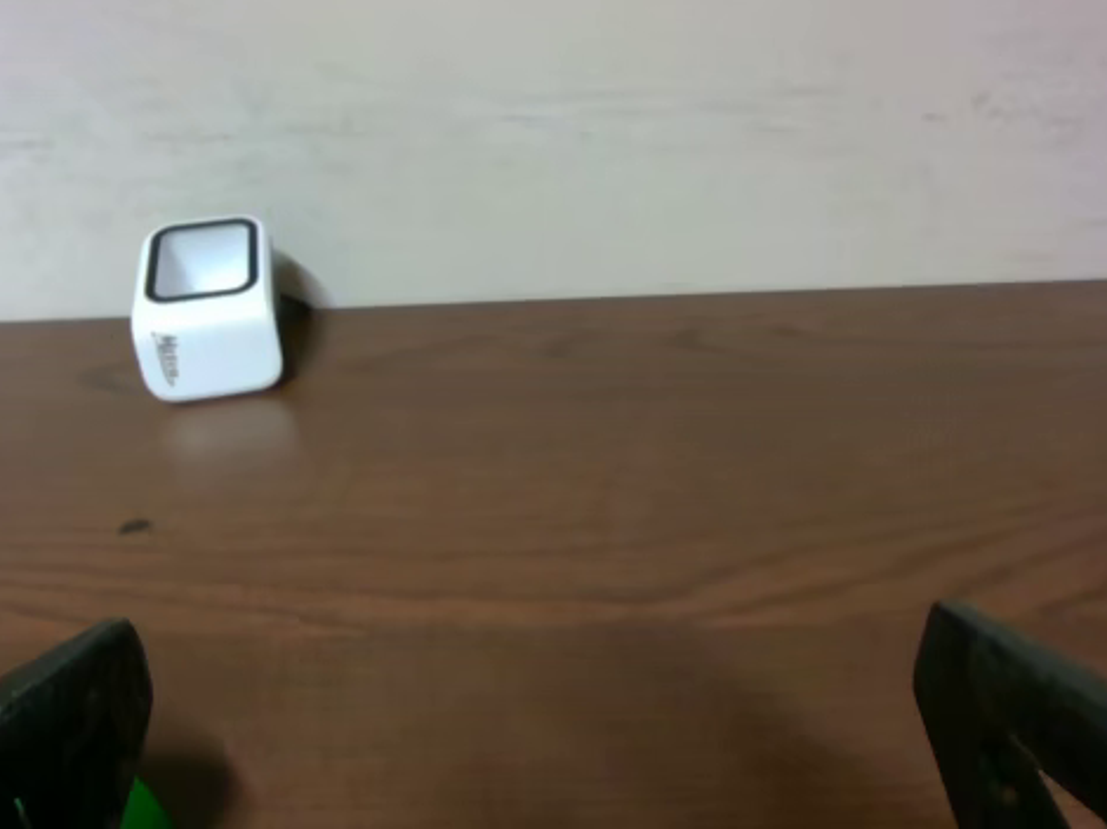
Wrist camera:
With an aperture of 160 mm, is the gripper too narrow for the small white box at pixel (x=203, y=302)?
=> nope
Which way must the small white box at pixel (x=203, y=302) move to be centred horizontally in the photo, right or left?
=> right
